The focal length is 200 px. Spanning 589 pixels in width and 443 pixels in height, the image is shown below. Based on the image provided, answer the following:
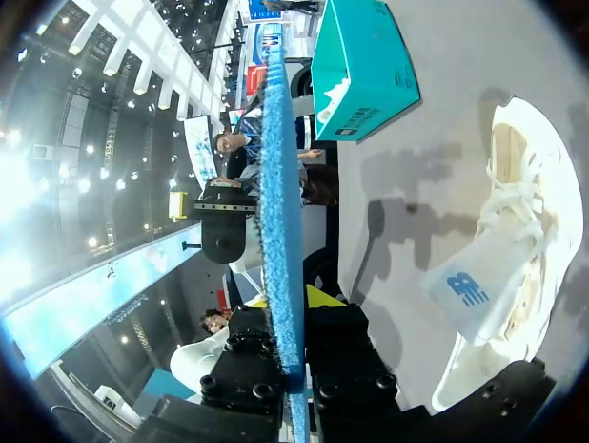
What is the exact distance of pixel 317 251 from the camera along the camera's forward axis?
104.52 inches

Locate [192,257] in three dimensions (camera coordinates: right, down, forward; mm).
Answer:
(-3416, 1215, 6070)

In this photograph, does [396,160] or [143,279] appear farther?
[143,279]

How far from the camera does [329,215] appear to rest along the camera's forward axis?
2.626 metres

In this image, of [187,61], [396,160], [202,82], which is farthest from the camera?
[202,82]

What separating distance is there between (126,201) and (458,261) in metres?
5.839

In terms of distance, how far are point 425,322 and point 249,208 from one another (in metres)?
0.365

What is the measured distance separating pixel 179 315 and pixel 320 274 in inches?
224.38

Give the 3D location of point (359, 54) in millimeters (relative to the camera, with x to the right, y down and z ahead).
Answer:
(110, -281, 242)

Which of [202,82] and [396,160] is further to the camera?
[202,82]

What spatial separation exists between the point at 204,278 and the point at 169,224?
6.920ft

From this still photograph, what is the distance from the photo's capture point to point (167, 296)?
5127mm

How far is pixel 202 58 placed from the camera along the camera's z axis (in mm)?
5395

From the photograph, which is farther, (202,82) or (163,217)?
(202,82)

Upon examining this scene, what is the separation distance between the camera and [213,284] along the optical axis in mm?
6199

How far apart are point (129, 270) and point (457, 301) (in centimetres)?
582.8

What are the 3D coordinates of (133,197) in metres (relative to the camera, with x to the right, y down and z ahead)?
(-4.258, -0.591, 4.081)

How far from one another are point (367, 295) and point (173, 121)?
710.4 centimetres

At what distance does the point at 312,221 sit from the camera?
2643 millimetres

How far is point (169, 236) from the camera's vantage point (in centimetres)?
540.1

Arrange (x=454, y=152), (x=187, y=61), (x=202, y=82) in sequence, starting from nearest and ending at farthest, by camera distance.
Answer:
1. (x=454, y=152)
2. (x=187, y=61)
3. (x=202, y=82)

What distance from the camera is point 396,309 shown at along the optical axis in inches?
15.49

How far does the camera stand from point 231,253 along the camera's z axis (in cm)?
26.9
